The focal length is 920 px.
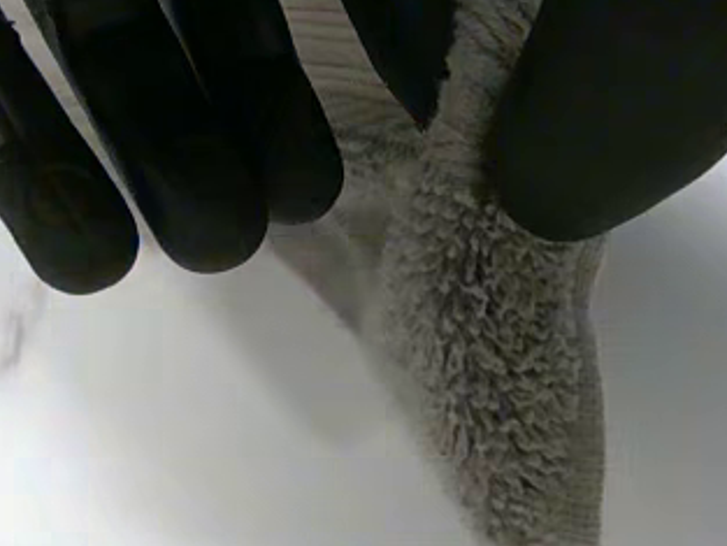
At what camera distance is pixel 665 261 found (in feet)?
0.619

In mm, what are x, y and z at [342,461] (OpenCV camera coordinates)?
(-5, 42, 203)

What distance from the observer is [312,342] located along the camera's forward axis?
21.1cm

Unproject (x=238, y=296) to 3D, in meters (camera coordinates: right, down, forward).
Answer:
(-0.030, 0.006, 0.218)

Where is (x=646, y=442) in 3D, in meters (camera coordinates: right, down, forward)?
(0.056, 0.034, 0.183)

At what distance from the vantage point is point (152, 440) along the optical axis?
216mm

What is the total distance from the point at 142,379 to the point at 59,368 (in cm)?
2.4

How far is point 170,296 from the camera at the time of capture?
0.728 ft

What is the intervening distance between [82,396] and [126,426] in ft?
0.047

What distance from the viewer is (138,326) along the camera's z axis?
8.76 inches

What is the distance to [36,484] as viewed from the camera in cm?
22.0

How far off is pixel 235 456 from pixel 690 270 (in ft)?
0.351

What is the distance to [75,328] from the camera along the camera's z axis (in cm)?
22.8

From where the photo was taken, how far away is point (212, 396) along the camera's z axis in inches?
8.43

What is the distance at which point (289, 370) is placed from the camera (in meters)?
0.211
